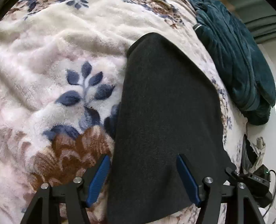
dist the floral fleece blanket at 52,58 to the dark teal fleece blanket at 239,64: 22.0 inches
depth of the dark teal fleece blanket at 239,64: 13.1 inches
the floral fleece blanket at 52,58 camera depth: 4.2 inches
